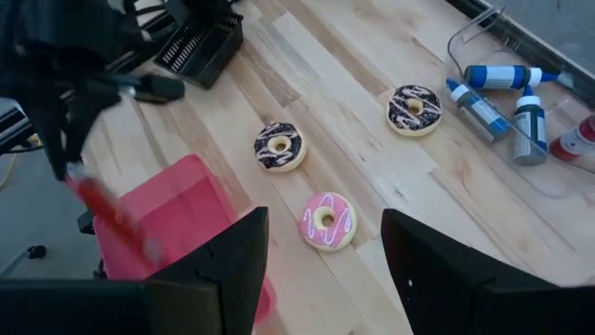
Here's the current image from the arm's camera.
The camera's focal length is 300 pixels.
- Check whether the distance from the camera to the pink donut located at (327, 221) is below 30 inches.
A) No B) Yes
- B
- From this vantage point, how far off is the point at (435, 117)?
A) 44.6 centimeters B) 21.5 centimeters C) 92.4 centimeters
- A
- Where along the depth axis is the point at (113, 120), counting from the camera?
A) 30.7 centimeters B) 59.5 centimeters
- B
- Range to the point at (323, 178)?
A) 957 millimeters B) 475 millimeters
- B
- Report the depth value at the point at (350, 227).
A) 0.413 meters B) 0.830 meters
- A
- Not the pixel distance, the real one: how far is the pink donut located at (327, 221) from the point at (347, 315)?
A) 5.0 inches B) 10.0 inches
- A
